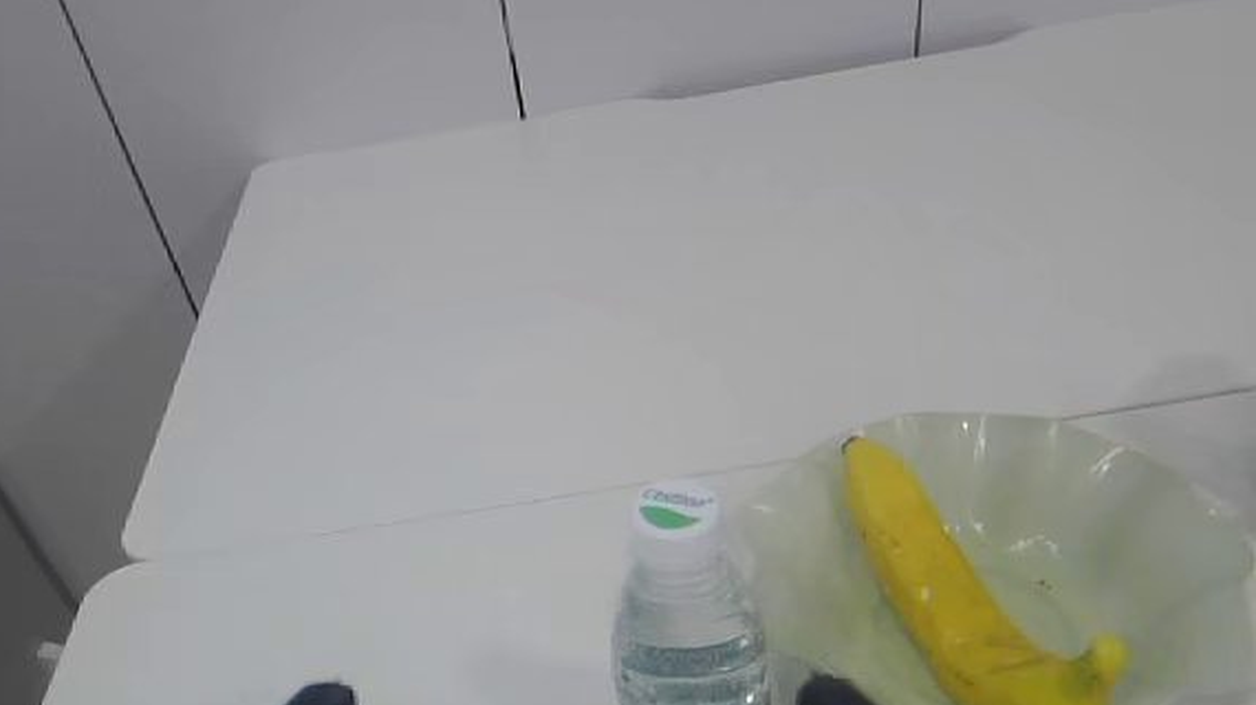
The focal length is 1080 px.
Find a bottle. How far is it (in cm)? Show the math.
Location: (693, 675)
Edges: (613, 664), (767, 664)
Size in pixels = 767 − 613 = 154 px
Actual size ≈ 5.7 cm
Distance from the camera = focal length × actual size ÷ size in pixels = 1080 × 5.7 ÷ 154 = 40.0 cm
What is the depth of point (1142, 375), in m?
0.635
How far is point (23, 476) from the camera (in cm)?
136.1
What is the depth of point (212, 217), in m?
1.135
